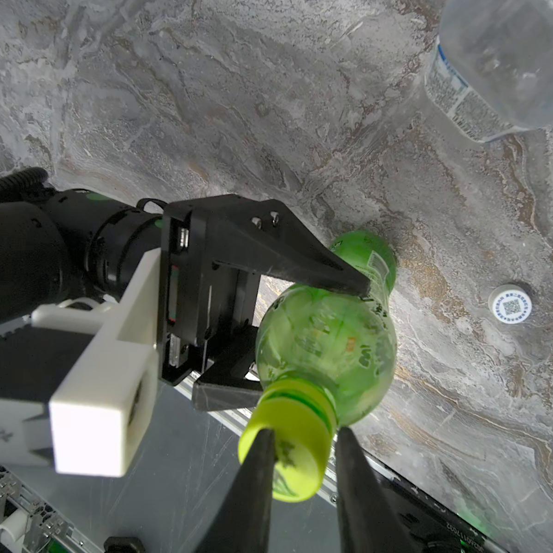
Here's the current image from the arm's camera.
From the camera's view, which of the two is not the rightmost: the green bottle at pixel (326,337) or the white cap at pixel (510,304)?
[A] the white cap [B] the green bottle
Answer: B
Making a collage where they overlap and the real depth order is kept, which of the yellow cap at pixel (295,409) or the white cap at pixel (510,304) goes behind?
[A] the white cap [B] the yellow cap
Answer: A
Would a small rightward shift of the gripper, as seen by the wrist camera, take it away from or toward the white cap at pixel (510,304)?
[A] away from [B] toward
Answer: B
If the two objects were slid sideways until they lined up along the camera's line of sight, which would be blocked from view, the green bottle at pixel (326,337) or the white cap at pixel (510,304)?
[A] the white cap [B] the green bottle
Answer: A
